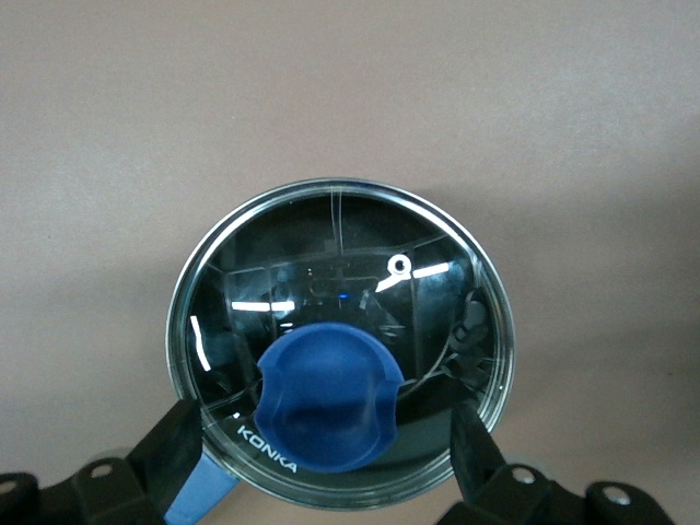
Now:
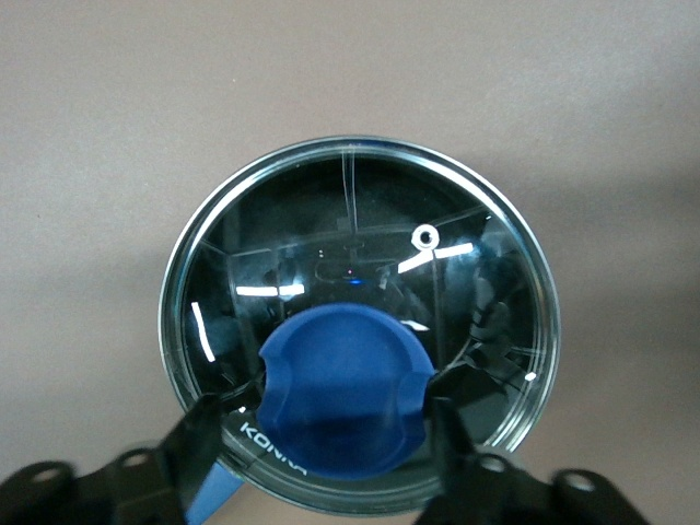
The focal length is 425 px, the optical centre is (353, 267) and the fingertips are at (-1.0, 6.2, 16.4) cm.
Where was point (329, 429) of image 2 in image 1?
[316, 430]
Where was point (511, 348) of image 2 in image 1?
[483, 359]
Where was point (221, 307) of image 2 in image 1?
[222, 324]
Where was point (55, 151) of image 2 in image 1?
[67, 178]
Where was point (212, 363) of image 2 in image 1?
[209, 373]
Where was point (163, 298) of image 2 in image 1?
[170, 316]
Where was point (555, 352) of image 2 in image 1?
[511, 360]
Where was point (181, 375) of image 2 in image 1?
[184, 384]
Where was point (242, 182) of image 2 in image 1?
[242, 215]
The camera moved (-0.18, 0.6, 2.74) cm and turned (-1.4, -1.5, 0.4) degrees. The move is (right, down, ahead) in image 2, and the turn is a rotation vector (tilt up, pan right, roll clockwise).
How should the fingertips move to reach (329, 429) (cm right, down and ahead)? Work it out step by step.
Match in image 1: (316, 430)
Lens distortion: small
Corrected for the turn = (316, 430) rotated by (1.4, 1.5, -0.4) degrees = (329, 418)
Disparity in y = 418 − 429 = -11 px
Pixels from centre = 418 − 267 = 151 px
Depth = (focal length × move down − pixels from centre × move ahead) ÷ disparity = (425 × 0.6 − 151 × 2.74) ÷ (-11) = (255 − 413.74) ÷ (-11) = -158.74 ÷ (-11) = 14.4 cm
Right of the camera = (x − centre x) × depth ÷ focal length = (329 − 353) × 14.4 ÷ 425 = -0.8 cm
Down from the camera = (y − centre y) × depth ÷ focal length = (429 − 267) × 14.4 ÷ 425 = 5.5 cm
Offset = (right, down, depth) − fingertips = (-0.8, 5.5, 14.4) − (-1.0, 6.2, 16.4) = (0.2, -0.7, -2.0) cm
Is that point where the fingertips would close? yes
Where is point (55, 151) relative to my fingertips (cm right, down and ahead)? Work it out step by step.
Match in image 1: (67, 178)
Lens distortion: small
Corrected for the turn = (67, 178) rotated by (1.4, 1.5, -0.4) degrees = (81, 171)
Disparity in x = 81 − 55 = 26 px
Pixels from centre = 81 − 353 = -272 px
Depth = (focal length × move right − pixels from centre × move ahead) ÷ disparity = (425 × (-0.18) − (-272) × 2.74) ÷ 26 = (-76.5 − (-745.28)) ÷ 26 = 668.78 ÷ 26 = 25.7 cm
Right of the camera ≈ -18.2 cm
Down from the camera ≈ -7.1 cm
Offset = (right, down, depth) − fingertips = (-18.2, -7.1, 25.7) − (-1.0, 6.2, 16.4) = (-17.2, -13.3, 9.3) cm
Is that point where the fingertips would close? no
